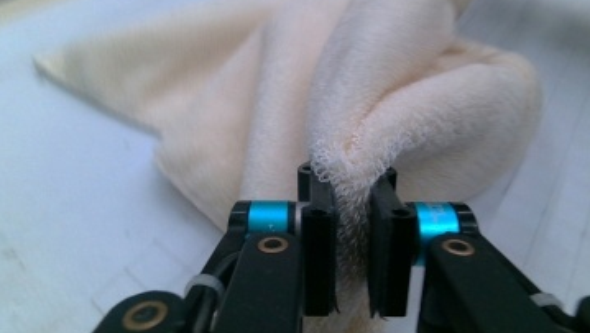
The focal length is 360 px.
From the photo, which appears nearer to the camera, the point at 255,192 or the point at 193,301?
the point at 193,301

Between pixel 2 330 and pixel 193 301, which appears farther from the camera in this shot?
pixel 2 330

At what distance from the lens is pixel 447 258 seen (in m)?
0.066

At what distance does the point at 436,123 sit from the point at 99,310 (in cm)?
17.1

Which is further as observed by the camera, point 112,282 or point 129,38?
point 129,38

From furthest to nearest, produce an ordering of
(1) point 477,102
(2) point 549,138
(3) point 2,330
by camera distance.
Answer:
(2) point 549,138 > (3) point 2,330 > (1) point 477,102

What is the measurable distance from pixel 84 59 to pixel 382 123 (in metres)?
0.238

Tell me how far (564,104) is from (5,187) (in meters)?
0.389

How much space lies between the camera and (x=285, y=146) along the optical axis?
0.163m

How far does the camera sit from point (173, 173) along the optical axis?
0.201 m

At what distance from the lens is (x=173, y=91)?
0.848 feet

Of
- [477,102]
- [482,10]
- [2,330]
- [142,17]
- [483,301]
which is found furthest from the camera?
[482,10]

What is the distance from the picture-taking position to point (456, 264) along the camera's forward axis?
0.210 feet

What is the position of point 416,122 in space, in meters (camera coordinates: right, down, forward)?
(0.041, -0.015, 0.120)

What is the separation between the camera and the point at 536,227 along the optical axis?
20.3 cm

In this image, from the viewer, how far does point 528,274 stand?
0.185 m

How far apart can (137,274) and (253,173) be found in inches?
3.24

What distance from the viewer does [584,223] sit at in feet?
0.674

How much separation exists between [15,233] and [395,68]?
8.22 inches

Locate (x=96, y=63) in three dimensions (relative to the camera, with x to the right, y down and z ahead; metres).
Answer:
(-0.141, -0.073, 0.259)

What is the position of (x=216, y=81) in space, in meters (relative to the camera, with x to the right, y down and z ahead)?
(-0.050, -0.055, 0.231)

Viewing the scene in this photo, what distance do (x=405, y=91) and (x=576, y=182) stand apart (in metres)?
0.173

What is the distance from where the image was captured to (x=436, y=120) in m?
0.124
